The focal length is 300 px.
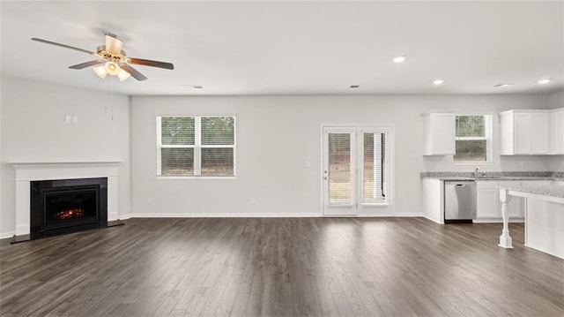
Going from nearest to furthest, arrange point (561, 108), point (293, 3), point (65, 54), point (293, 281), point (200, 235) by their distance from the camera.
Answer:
point (293, 3) < point (293, 281) < point (65, 54) < point (200, 235) < point (561, 108)

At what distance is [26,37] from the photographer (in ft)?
11.0

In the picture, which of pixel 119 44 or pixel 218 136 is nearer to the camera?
pixel 119 44

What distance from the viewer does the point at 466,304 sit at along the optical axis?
2.62 metres

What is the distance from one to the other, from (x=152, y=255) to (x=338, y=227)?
319 cm

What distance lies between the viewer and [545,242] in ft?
13.3

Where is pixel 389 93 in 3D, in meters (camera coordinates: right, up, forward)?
(2.24, 1.36, 6.30)

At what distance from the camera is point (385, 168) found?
6.60 metres

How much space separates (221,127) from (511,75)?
5.44m

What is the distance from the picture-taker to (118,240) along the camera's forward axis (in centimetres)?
474

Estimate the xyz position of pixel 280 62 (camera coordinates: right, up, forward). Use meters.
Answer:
(-0.02, 1.35, 4.23)

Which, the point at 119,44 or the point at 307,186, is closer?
the point at 119,44

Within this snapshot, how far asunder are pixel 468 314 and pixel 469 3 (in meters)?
2.63

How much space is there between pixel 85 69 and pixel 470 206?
7.17 metres

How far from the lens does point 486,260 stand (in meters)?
3.73

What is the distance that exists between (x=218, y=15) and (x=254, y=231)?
355cm

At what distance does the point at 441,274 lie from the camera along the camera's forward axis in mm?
3295

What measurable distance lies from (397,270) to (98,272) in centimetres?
337

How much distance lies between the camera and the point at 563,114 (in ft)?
19.3

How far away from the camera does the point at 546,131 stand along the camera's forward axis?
243 inches

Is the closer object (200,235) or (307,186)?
(200,235)

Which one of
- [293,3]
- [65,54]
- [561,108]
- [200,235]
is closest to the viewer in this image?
[293,3]

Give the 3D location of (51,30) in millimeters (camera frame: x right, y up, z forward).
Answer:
(-2389, 1325, 3127)
